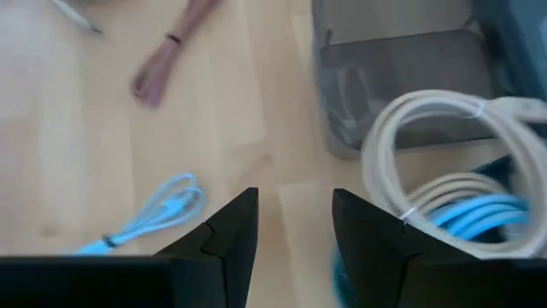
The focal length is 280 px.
Of point (351, 68) and point (238, 260), the one with the larger depth is point (351, 68).
The distance between the lens and point (381, 165) is 0.18 metres.
The direct distance between point (238, 260) and point (268, 21) works out to 0.29 metres.
The real-world distance between point (351, 68) and point (426, 46) is approximately 0.08 metres.
